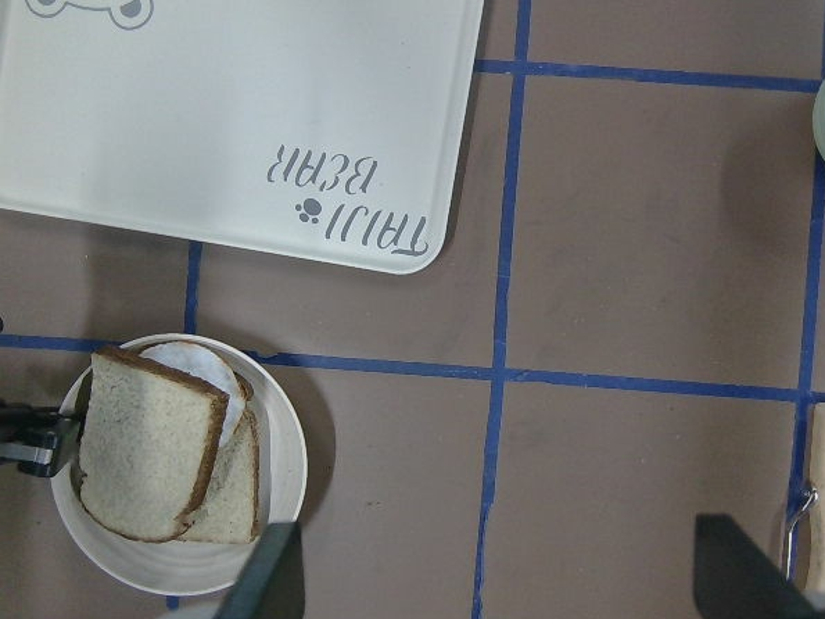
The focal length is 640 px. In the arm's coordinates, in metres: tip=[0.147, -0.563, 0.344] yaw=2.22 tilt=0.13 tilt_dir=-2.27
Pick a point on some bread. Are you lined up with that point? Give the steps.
Bread: pixel (153, 430)
Spot straight below the gripper: (477, 390)
Offset right in the image ≈ -0.236 m
Offset up in the image ≈ -0.022 m
Image right, in the arm's axes = (cos(yaw), sin(yaw)) = (cos(2.22), sin(2.22)) = (-0.605, 0.797)
Image up, in the arm's axes = (-sin(yaw), cos(yaw)) = (-0.797, -0.605)
Move = offset right * image right + offset up * image up = -0.236 * (-0.605, 0.797) + (-0.022) * (-0.797, -0.605) = (0.160, -0.175) m
Goal = tip + move = (0.147, -0.563) + (0.160, -0.175) = (0.307, -0.738) m
Distance to move = sqrt(0.160^2 + (-0.175)^2) = 0.237 m
Lined up (within 0.02 m)? 0.237 >= 0.02, so no
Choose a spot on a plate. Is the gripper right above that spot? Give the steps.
Plate: pixel (171, 569)
Spot straight below the gripper: (477, 390)
Offset right in the image ≈ -0.244 m
Offset up in the image ≈ -0.138 m
Image right, in the arm's axes = (cos(yaw), sin(yaw)) = (cos(2.22), sin(2.22)) = (-0.605, 0.797)
Image up, in the arm's axes = (-sin(yaw), cos(yaw)) = (-0.797, -0.605)
Move = offset right * image right + offset up * image up = -0.244 * (-0.605, 0.797) + (-0.138) * (-0.797, -0.605) = (0.258, -0.111) m
Goal = tip + move = (0.147, -0.563) + (0.258, -0.111) = (0.405, -0.674) m
Distance to move = sqrt(0.258^2 + (-0.111)^2) = 0.281 m
Lined up (within 0.02 m)? 0.281 >= 0.02, so no
